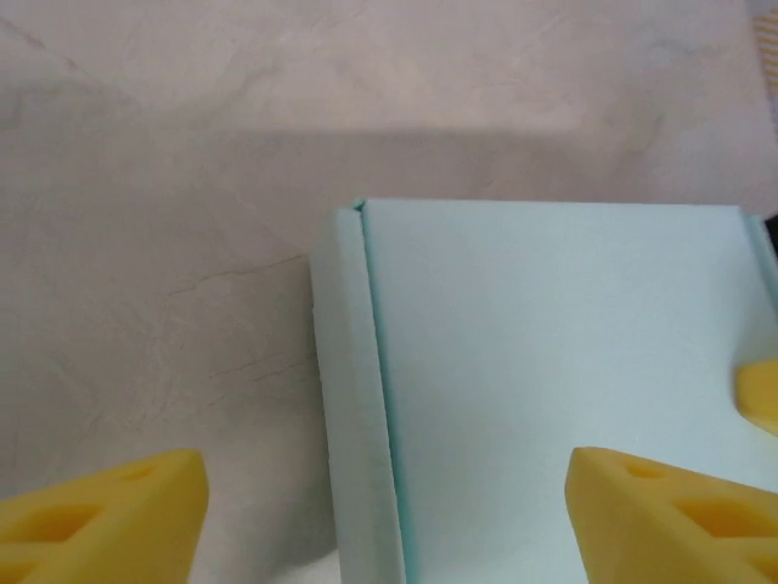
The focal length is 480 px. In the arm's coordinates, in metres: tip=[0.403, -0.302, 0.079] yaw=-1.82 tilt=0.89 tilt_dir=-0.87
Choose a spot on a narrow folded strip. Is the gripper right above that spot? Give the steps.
Narrow folded strip: pixel (347, 391)
Spot straight below the gripper: (342, 466)
Offset right in the picture ≈ 0.004 m
Offset up in the picture ≈ 0.017 m
Picture right, in the arm's axes = (cos(yaw), sin(yaw)) = (cos(-1.82), sin(-1.82)) = (-0.247, -0.969)
Picture up, in the arm's axes = (-sin(yaw), cos(yaw)) = (0.969, -0.247)
Move = offset right × picture right + offset up × picture up = 0.004 × (-0.247, -0.969) + 0.017 × (0.969, -0.247) = (0.015, -0.008) m
Goal = tip + move = (0.403, -0.302) + (0.015, -0.008) = (0.418, -0.310) m
Length of the move = √(0.015² + (-0.008)²) = 0.017 m
Lined up (within 0.02 m)? 0.017 < 0.02, so yes
